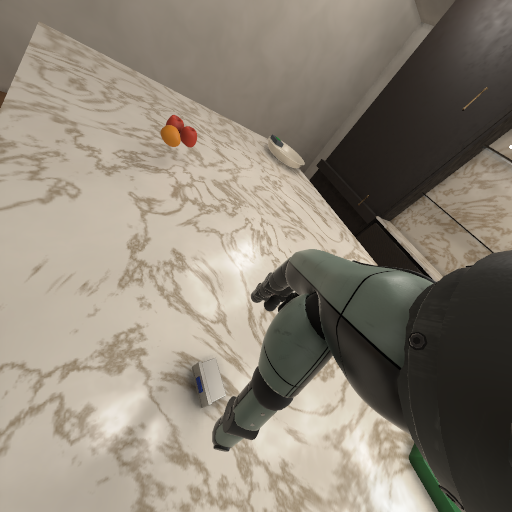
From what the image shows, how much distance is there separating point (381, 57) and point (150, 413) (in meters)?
4.320

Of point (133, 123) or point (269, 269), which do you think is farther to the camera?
point (133, 123)

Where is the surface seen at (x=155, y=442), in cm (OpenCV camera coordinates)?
(-15.1, 27.9, 29.7)

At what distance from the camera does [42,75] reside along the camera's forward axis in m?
0.686

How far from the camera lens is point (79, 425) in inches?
10.63

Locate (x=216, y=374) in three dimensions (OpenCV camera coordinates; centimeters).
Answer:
(-7.8, 23.3, 39.0)

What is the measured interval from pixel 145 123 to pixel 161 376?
978mm

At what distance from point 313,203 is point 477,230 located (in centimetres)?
162.0

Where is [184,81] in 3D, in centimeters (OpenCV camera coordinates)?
(-77.5, -189.1, 214.9)

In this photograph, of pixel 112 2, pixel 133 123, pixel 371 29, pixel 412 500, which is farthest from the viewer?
pixel 371 29

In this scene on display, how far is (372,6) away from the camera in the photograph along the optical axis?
225.9 centimetres

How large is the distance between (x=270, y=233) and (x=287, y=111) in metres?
2.858

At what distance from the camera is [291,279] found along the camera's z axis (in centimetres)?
12.0

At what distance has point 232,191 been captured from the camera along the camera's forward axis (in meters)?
0.886

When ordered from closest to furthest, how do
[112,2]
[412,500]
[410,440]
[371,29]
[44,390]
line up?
1. [44,390]
2. [412,500]
3. [410,440]
4. [112,2]
5. [371,29]

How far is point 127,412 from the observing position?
301 mm

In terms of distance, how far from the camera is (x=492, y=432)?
2.9 centimetres

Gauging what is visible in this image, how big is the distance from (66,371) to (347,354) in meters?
0.411

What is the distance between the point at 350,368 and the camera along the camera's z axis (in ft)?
0.206

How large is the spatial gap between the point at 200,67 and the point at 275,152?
5.105 feet

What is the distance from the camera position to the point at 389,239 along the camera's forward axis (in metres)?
1.980

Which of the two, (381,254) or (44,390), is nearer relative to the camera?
(44,390)
